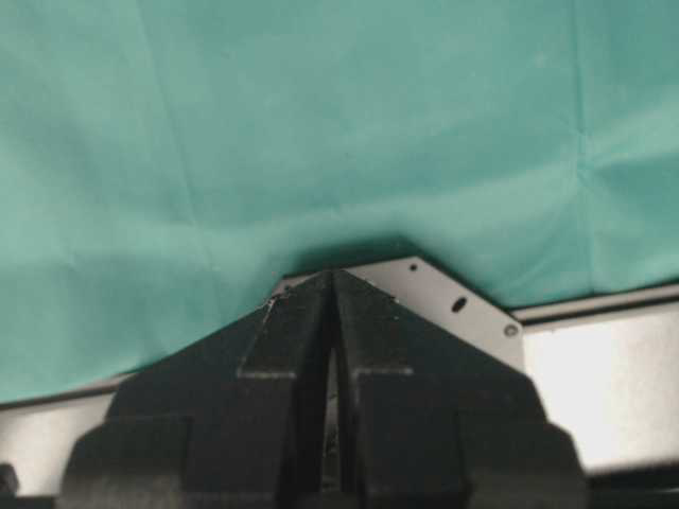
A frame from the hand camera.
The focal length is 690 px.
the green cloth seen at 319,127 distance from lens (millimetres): 411
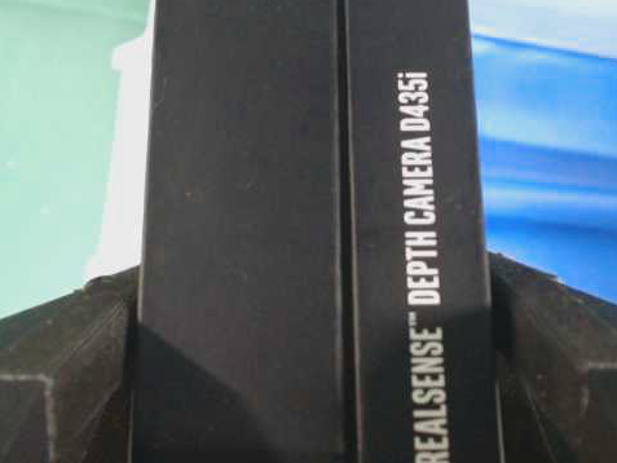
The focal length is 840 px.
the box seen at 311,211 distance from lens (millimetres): 135
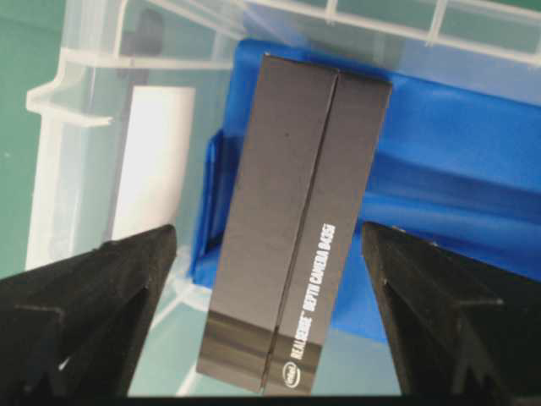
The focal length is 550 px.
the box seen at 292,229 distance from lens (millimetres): 223
